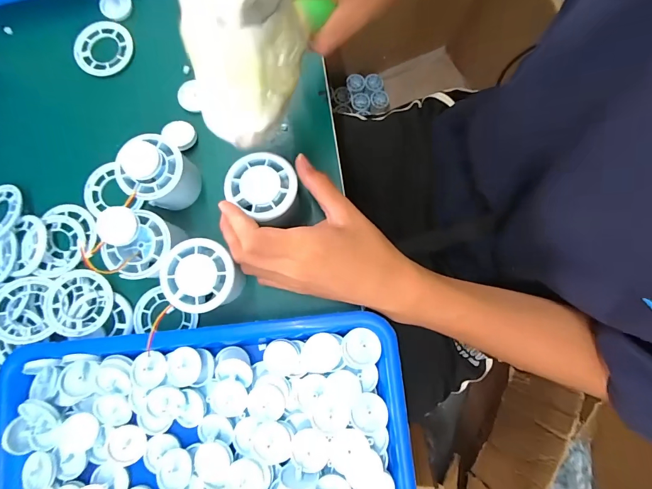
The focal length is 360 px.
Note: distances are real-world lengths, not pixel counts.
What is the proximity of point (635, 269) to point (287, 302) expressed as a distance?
27.5 centimetres

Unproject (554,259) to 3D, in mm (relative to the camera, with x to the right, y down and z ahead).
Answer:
(208, 14, 325)

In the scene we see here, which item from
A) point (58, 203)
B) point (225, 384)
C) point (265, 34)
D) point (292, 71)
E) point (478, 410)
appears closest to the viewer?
point (265, 34)

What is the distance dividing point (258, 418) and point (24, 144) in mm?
343

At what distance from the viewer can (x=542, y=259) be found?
0.34 metres

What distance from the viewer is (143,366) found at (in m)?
0.30

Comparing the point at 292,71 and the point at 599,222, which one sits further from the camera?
the point at 599,222

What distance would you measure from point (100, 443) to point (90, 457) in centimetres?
1.3

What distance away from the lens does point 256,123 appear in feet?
0.81

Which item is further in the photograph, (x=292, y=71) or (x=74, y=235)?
(x=74, y=235)

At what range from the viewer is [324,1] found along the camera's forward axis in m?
0.26

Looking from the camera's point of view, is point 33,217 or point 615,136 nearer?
point 615,136

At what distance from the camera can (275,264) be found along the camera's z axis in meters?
0.27

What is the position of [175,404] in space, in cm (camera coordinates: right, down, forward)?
(-12.8, 13.6, 30.3)

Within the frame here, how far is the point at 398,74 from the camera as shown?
110.8 cm

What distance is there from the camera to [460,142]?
46.2 cm

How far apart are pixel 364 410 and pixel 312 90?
0.32m

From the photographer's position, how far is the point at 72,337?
1.006 ft

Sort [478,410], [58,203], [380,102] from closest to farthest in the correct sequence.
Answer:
[58,203] < [478,410] < [380,102]

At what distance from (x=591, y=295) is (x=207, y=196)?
1.172 feet

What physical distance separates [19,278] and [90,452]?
164 mm

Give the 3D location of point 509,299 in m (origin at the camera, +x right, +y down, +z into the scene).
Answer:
(0.164, 0.049, 0.320)

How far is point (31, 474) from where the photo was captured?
0.29 metres
